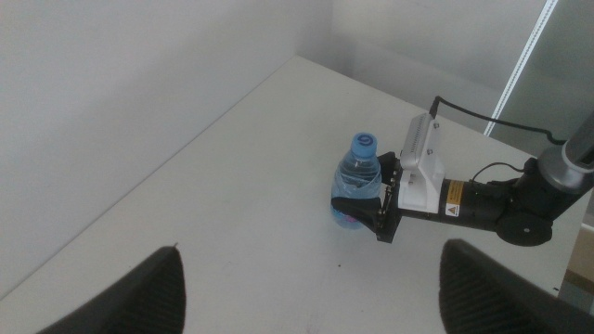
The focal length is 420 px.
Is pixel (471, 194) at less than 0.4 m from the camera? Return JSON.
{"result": false}

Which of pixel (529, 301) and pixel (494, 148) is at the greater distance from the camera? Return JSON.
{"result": "pixel (494, 148)"}

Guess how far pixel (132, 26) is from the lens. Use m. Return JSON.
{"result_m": 0.532}

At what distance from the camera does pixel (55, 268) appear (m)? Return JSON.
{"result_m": 0.603}

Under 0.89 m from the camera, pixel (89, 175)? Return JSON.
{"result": true}

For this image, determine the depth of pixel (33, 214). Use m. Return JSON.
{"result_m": 0.533}

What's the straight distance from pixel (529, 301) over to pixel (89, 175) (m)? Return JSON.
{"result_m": 0.600}

